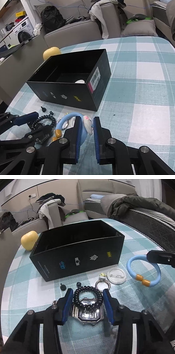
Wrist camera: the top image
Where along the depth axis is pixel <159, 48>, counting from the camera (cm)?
Roughly 30.0 centimeters.

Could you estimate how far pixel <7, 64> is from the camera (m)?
0.374 meters from the camera.

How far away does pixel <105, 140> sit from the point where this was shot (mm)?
78 millimeters from the camera.

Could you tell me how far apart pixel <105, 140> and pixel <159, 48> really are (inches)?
Around 14.7 inches, point to point.

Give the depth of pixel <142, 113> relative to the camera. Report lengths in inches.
It's 6.6 inches away.

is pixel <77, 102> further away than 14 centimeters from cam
Yes

